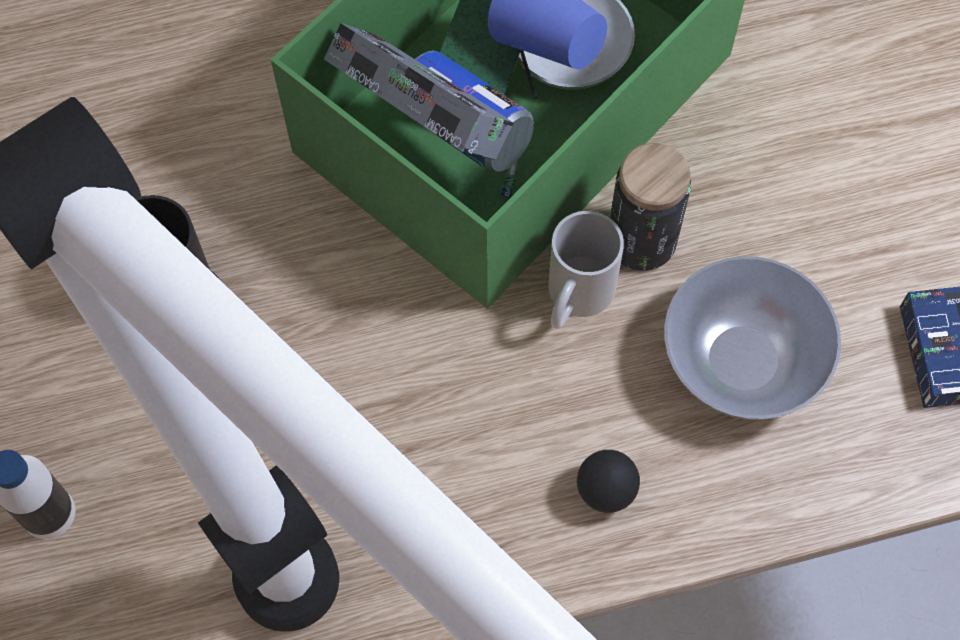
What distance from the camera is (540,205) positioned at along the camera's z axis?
4.654ft

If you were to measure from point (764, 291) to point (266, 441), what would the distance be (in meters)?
0.730

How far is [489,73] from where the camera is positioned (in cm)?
152.0

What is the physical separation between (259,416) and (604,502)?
0.577 m

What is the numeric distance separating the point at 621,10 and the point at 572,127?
0.132 m

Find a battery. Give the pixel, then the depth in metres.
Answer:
[509,181], 1.536 metres

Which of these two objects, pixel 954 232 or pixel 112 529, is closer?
pixel 112 529

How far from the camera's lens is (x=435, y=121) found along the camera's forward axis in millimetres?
1361

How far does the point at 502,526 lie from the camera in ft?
4.634

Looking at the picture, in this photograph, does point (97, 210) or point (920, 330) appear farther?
point (920, 330)

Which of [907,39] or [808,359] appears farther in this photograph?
[907,39]

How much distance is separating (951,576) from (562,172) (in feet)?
3.974

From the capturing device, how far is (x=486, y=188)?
5.070ft

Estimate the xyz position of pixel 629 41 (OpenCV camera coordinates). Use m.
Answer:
(0.151, -0.281, 1.574)

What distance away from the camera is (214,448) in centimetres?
109.5

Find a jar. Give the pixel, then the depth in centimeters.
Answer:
(650, 204), 138.6 centimeters

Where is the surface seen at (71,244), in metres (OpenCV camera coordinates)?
(-0.229, -0.042, 0.875)

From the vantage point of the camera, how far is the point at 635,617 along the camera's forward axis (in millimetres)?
2290

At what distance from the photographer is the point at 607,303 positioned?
1.487 metres
